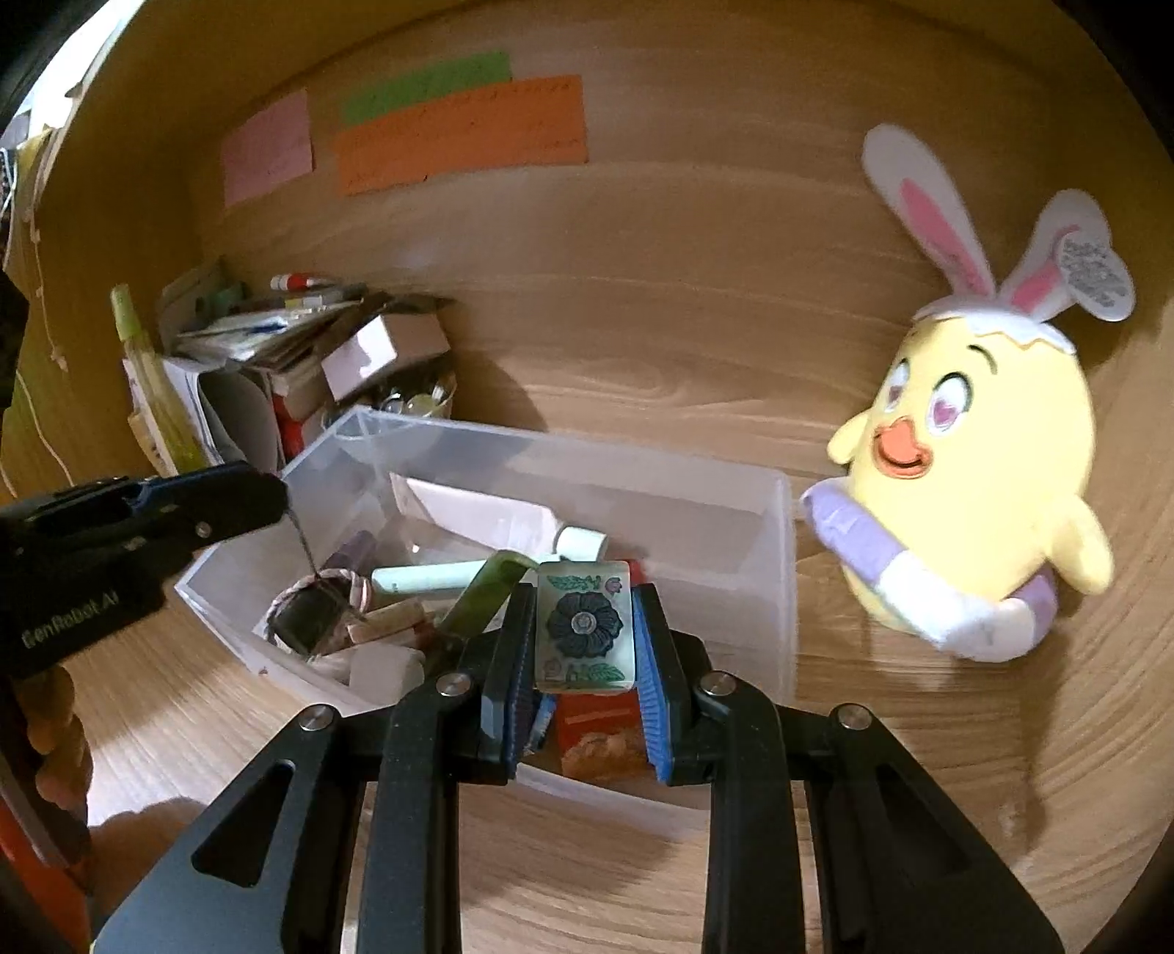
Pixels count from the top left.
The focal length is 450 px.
Rotate the picture 270 degrees clockwise. Does the yellow chick plush end up above or below the dark flower near column 585, row 624? Answer in JSON.
Answer:
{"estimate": "above"}
To crop the dark flower near column 585, row 624 out of this picture while leaving the yellow chick plush in, which edge, left or right, should the crop come from? Answer in JSON.
Answer:
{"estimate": "left"}
